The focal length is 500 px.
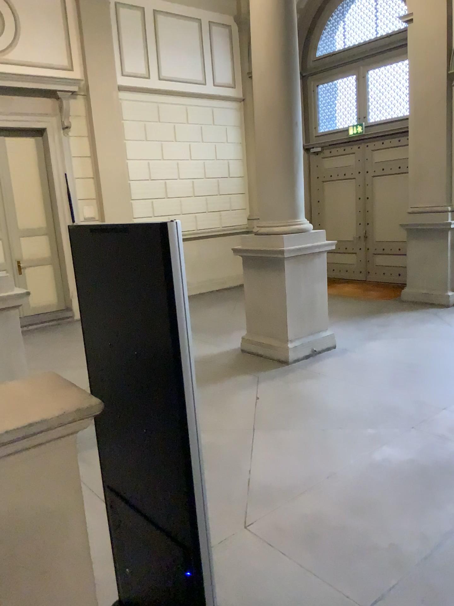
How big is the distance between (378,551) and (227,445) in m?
1.50

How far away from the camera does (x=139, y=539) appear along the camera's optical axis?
6.72 feet

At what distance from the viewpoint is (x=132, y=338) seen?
5.86 ft

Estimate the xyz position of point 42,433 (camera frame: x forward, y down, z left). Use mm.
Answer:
(1462, 383, 539)

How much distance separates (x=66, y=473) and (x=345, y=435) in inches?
110

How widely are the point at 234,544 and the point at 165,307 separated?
180 centimetres

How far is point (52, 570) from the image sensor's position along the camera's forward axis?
1.58 metres

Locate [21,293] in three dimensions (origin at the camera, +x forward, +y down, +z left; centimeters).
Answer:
(389, -6, 160)

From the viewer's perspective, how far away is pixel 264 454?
3.71 metres

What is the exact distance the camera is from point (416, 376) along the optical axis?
495 centimetres

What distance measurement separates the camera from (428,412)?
13.8 feet

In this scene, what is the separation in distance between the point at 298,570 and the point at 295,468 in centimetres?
96

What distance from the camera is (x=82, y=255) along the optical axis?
77.6 inches

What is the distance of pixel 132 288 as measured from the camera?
5.63ft

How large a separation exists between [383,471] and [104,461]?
2.05 m

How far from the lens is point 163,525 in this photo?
1.87 meters

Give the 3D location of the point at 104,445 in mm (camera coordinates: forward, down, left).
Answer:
(2129, 608, 525)
